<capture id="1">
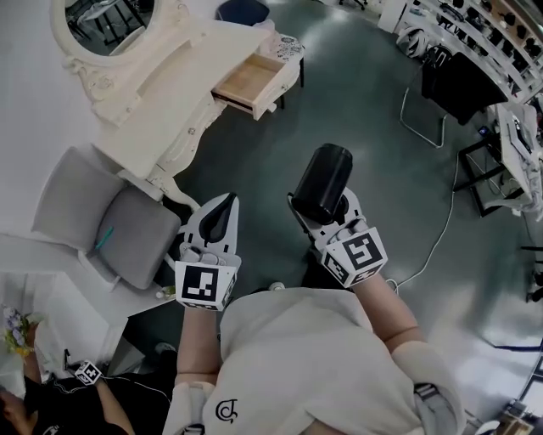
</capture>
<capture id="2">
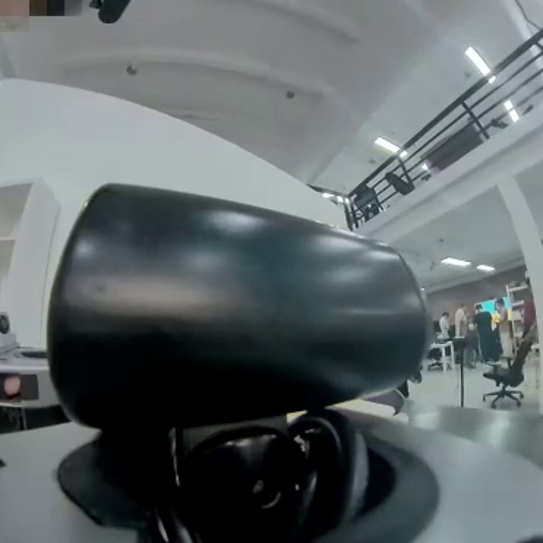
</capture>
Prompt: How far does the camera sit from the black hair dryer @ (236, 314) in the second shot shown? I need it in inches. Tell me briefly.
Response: Roughly 2.4 inches.

